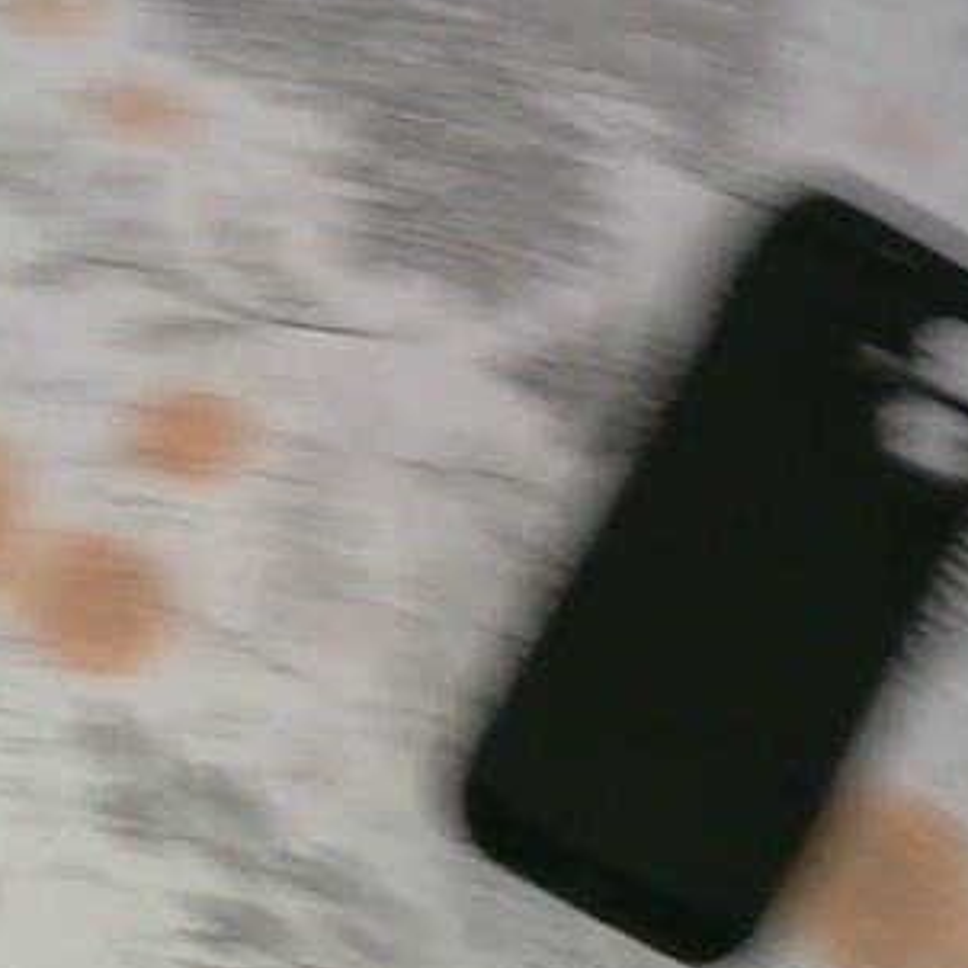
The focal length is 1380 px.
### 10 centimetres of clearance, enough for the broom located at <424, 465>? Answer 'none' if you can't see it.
none

